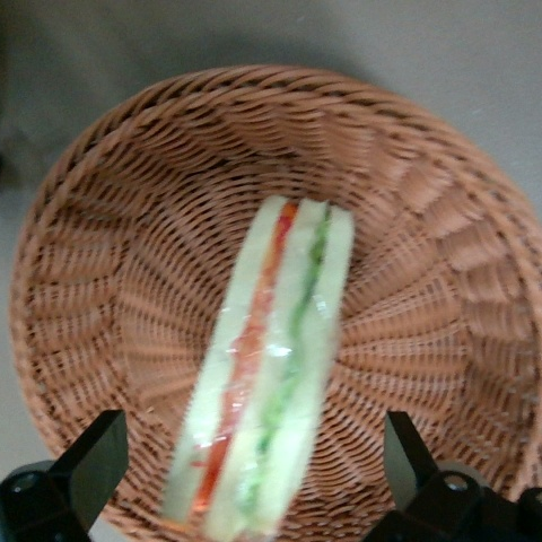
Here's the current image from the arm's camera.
The depth of the reddish-brown basket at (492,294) is 208 mm.
To line the gripper up with the reddish-brown basket, it should move 108 mm right and 36 mm up.
The end effector points straight at the sandwich after shifting 2 mm right and 15 mm up.
The sandwich lies at roughly 173 mm from the camera.
